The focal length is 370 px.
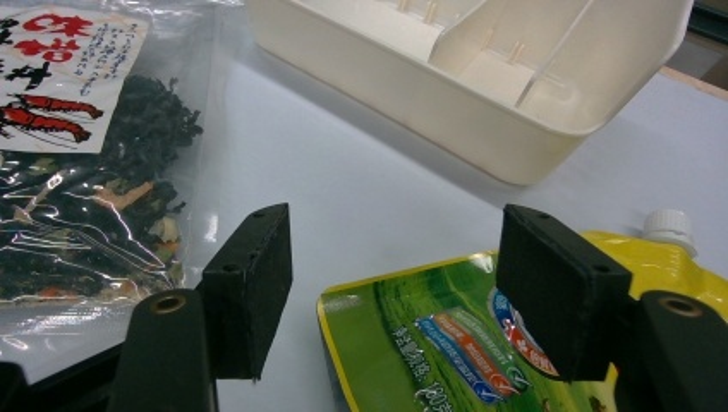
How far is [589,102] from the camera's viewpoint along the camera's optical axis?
25.8 cm

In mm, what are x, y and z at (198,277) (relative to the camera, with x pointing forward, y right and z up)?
(155, -69, -30)

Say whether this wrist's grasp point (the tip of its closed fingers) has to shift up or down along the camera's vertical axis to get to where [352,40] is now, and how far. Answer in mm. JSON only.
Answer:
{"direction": "up", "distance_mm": 93}

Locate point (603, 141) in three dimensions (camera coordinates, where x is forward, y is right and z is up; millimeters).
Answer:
(250, 162, 43)

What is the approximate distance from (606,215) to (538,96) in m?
0.099

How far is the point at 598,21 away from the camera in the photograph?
238 millimetres

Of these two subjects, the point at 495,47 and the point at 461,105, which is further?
the point at 495,47

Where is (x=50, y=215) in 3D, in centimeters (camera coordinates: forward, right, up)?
(15.4, -13.0, -0.4)

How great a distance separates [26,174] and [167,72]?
3.87 inches

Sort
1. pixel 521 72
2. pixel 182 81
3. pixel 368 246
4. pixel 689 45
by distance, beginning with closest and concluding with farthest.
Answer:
pixel 368 246
pixel 182 81
pixel 521 72
pixel 689 45

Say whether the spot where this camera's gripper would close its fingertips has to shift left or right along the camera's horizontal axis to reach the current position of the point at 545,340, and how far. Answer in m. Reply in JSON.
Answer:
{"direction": "right", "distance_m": 0.031}

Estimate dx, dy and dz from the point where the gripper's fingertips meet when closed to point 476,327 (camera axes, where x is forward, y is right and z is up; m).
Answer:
(0.020, 0.031, -0.037)

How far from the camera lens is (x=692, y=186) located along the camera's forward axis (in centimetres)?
23.6

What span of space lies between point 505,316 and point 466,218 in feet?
0.216

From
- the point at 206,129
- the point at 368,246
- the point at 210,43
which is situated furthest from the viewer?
the point at 210,43

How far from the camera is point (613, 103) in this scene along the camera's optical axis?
17.0cm

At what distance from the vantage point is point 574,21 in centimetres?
24.7

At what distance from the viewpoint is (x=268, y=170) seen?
193 millimetres

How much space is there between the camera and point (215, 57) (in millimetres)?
242

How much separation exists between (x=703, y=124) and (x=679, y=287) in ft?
0.598

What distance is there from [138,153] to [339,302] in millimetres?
128

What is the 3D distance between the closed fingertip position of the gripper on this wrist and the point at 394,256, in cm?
6.4

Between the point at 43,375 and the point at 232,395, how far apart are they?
0.064 meters

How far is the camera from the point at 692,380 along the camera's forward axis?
0.160 ft

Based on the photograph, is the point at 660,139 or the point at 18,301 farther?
the point at 660,139

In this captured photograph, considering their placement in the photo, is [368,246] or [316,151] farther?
[316,151]

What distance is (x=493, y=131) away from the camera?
183 millimetres
